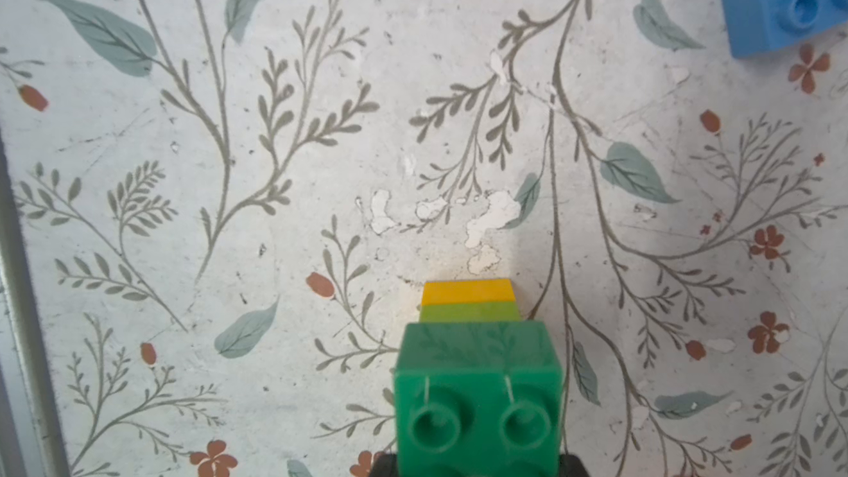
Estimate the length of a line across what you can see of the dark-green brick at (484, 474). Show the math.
Real size ≈ 3.0 cm
Edges: (400, 474), (556, 475)
Apparent size = sqrt((556 - 400)^2 + (475 - 474)^2) = 156 px
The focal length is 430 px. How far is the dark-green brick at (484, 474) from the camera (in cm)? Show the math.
Distance from the camera = focal length * real size / apparent size = 430 * 3.0 / 156 = 8.3 cm
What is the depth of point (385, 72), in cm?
14.1
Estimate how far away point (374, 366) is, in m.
0.168
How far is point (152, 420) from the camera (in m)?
0.170
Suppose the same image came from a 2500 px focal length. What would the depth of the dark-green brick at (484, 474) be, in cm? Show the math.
Distance from the camera = focal length * real size / apparent size = 2500 * 3.0 / 156 = 48.1 cm
